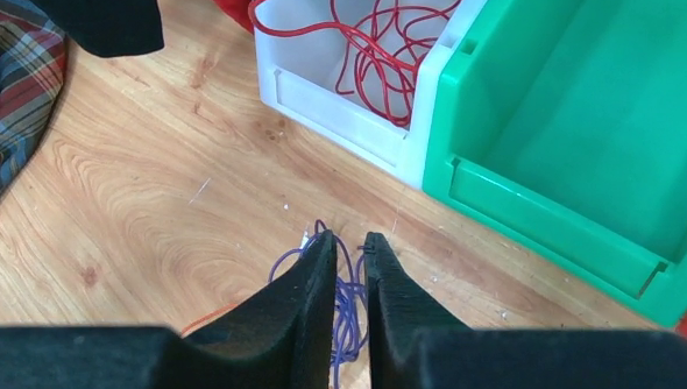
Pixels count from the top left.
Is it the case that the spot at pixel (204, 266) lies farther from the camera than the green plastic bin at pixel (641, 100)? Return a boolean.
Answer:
True
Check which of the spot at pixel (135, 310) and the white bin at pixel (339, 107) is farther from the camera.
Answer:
The spot at pixel (135, 310).
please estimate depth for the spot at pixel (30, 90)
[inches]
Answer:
16.8 in.
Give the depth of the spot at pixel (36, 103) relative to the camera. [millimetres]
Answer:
427 mm.
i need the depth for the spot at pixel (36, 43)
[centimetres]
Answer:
43.4 cm.
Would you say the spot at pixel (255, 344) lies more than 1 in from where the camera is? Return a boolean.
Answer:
True
